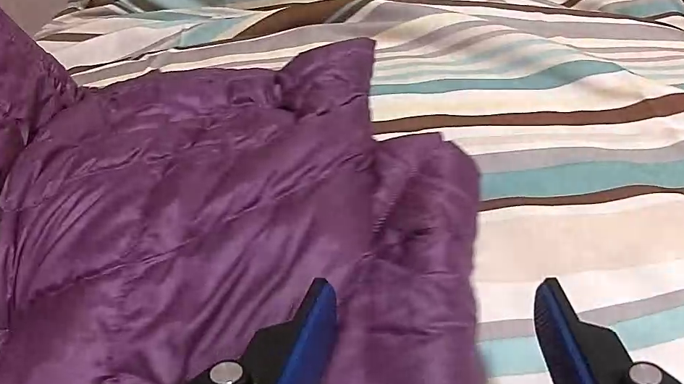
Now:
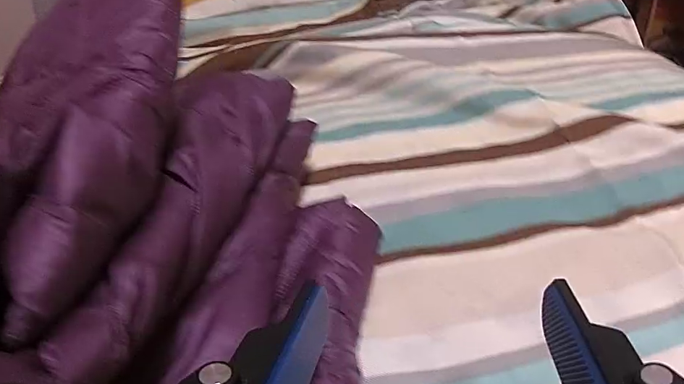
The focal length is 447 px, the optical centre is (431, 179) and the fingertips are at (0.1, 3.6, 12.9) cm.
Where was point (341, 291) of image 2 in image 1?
[451, 219]
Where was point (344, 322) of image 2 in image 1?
[461, 248]
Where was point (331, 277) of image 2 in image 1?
[441, 203]
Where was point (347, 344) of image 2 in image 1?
[465, 272]
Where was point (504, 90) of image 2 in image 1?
[589, 61]
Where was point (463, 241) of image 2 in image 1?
[564, 195]
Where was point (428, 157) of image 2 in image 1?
[517, 116]
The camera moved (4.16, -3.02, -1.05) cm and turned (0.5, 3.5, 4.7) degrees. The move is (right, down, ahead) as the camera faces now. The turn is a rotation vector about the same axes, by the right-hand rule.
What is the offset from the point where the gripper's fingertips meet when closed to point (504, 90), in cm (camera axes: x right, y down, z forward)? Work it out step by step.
In image 1: (589, 61)
Lens distortion: too large to triangulate
Depth: about 35.7 cm
Right of the camera: about 5.9 cm
Down from the camera: about -7.3 cm
Offset = (right, down, depth) - fingertips = (5.9, -7.3, 35.7) - (0.1, 3.6, 12.9) = (5.8, -10.9, 22.8) cm
Between the fingers? no
